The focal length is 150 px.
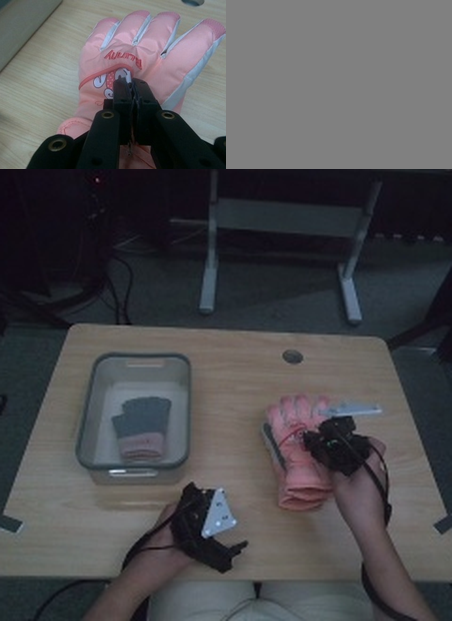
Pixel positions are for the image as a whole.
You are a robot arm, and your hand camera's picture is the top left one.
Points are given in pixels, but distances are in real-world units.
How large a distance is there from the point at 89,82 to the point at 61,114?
10.7 cm

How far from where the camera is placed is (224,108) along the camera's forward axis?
0.213m

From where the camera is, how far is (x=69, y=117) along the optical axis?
0.694ft

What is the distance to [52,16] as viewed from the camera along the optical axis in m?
0.307

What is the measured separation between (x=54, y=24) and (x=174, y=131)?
1.002 feet

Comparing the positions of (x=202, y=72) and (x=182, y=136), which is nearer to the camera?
(x=182, y=136)

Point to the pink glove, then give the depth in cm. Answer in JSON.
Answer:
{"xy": [154, 42], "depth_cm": 12.4}

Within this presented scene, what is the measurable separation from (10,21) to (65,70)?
0.106 meters

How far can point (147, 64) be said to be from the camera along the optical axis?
4.71 inches

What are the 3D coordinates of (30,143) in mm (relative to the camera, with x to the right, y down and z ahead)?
(-106, 76, 197)

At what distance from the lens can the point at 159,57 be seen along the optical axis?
0.398 ft

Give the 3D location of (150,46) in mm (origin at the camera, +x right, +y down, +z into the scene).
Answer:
(31, -31, 125)

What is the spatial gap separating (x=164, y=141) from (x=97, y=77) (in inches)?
3.16

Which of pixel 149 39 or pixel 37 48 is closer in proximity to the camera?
pixel 149 39

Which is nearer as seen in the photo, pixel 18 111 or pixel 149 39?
pixel 149 39

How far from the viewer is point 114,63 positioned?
0.398 feet

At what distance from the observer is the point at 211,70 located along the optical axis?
242mm

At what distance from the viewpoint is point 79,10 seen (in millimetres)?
315
